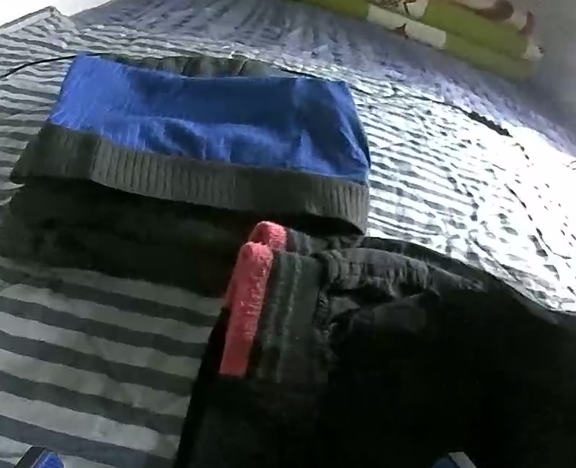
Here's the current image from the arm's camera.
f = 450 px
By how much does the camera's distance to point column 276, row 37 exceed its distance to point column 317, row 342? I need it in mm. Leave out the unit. 602
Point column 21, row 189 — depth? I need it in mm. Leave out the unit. 219
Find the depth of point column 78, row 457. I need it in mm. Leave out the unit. 160
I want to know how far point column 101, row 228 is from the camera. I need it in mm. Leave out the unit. 233
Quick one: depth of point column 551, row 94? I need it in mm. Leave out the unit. 1347
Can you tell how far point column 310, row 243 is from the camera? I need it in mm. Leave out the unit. 245
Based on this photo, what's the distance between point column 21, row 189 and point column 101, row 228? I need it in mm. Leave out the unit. 52
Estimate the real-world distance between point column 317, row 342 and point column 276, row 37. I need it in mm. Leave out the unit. 746
